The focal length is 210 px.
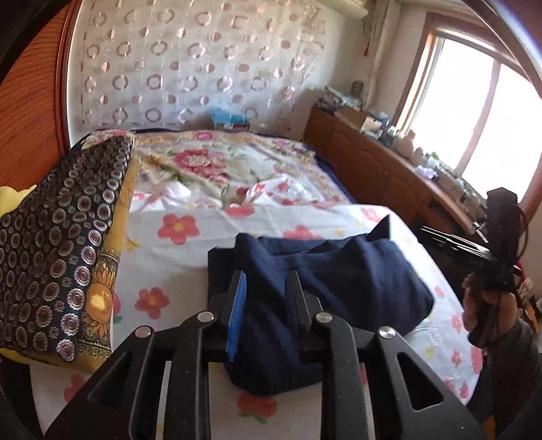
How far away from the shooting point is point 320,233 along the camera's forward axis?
29.7cm

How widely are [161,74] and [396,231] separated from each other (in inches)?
71.00

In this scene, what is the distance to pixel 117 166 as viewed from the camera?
183 millimetres

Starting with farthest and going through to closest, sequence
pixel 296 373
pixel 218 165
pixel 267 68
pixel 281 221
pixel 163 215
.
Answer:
pixel 267 68, pixel 218 165, pixel 281 221, pixel 163 215, pixel 296 373

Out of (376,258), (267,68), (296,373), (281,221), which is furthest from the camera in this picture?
(267,68)

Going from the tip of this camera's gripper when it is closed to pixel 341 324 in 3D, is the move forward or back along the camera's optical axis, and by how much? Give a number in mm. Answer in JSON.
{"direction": "back", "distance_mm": 62}

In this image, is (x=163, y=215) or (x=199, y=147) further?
(x=199, y=147)

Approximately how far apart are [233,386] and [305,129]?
2195 millimetres

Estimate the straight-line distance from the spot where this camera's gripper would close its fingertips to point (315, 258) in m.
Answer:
0.096

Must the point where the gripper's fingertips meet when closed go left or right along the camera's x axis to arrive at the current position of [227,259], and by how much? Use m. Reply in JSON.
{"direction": "left", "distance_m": 0.038}

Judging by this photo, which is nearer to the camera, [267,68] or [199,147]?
[199,147]

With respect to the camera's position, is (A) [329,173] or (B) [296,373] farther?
(A) [329,173]

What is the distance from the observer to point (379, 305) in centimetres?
16.2

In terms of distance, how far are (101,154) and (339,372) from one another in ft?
0.969

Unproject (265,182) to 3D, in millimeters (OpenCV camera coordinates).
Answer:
(-2, -180, 818)

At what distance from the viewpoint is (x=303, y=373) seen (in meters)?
0.131

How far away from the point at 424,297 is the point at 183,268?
269 millimetres

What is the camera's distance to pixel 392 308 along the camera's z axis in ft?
0.539

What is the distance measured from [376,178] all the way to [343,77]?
123.0 cm

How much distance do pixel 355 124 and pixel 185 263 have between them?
1.704 metres

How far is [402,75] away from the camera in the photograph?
3.783ft

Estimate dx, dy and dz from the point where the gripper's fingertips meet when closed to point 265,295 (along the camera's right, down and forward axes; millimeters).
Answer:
(0, 23, 40)

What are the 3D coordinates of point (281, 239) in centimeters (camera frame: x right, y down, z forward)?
(1.8, 1.4, 24.4)

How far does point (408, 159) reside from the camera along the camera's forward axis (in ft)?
4.088

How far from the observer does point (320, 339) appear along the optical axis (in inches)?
2.61

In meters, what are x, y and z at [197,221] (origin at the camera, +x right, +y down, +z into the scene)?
(-0.086, -0.008, 0.254)

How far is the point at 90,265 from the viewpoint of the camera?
10.7 cm
